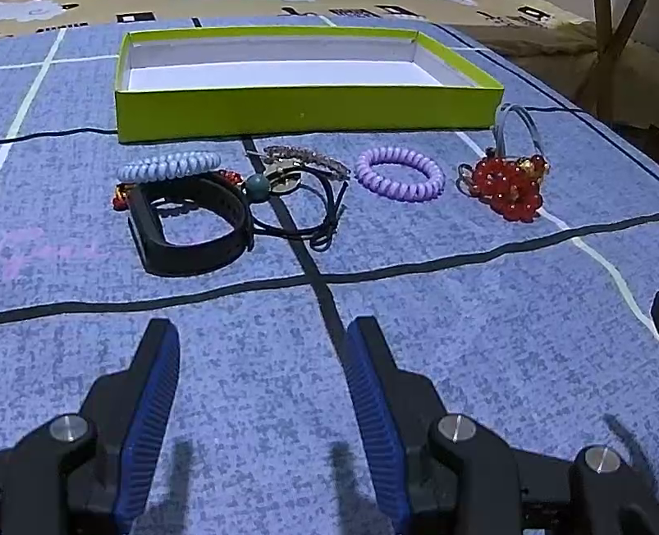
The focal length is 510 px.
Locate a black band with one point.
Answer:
[189, 228]

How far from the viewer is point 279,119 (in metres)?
0.31

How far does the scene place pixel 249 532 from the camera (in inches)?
5.07

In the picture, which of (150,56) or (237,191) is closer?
(237,191)

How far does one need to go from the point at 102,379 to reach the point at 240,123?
24.0 cm

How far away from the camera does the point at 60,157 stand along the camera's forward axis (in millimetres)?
266

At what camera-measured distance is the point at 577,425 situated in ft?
0.55

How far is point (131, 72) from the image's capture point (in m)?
0.38

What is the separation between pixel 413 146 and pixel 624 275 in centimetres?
16.0

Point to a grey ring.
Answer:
(518, 125)

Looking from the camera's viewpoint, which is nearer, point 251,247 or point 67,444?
point 67,444

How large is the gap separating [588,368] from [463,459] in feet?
0.48

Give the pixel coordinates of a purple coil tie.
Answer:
[400,173]

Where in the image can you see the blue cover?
[185,376]

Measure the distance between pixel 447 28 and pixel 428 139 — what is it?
1.172 ft

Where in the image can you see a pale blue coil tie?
[169, 165]

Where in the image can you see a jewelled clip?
(308, 158)

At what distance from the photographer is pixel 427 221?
0.26 meters

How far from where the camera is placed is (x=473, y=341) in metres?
0.20

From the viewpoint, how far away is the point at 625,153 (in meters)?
0.37

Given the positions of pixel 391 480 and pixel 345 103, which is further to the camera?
pixel 345 103

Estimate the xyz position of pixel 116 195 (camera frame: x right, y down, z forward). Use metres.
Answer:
(-0.108, -0.035, 0.240)

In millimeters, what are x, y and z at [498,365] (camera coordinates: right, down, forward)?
(67, 39, 189)
